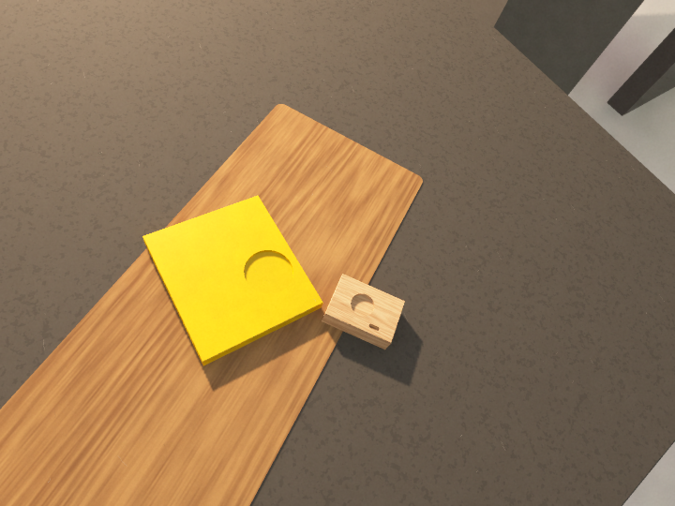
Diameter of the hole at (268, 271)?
50 mm.

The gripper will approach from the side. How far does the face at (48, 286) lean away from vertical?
90°.

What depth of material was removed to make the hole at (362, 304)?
4 mm.

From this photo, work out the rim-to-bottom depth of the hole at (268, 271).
4 mm.

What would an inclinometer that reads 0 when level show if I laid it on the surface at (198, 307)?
0°.

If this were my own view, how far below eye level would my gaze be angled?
58°.

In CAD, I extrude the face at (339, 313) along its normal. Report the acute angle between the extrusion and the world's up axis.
1°.

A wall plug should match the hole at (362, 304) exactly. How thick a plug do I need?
25 mm.

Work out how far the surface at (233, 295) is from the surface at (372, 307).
139 mm.

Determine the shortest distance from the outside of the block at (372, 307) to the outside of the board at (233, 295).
6 mm.

